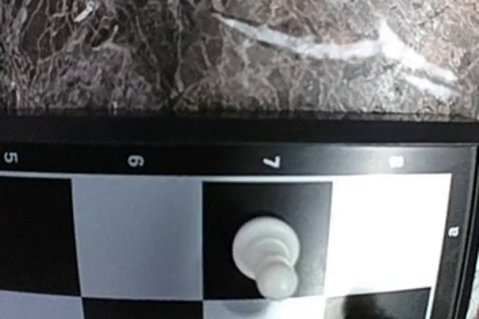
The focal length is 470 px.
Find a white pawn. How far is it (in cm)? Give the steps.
Location: (265, 250)
Edge pixels: (266, 216), (266, 296)
Span in pixels = 296 - 216 = 80 px
Actual span ≈ 1.9 cm
Depth = focal length × actual span / span in pixels = 470 × 1.9 / 80 = 11.2 cm
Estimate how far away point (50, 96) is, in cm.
11.7
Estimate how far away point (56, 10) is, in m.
0.114
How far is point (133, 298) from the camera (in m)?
0.110
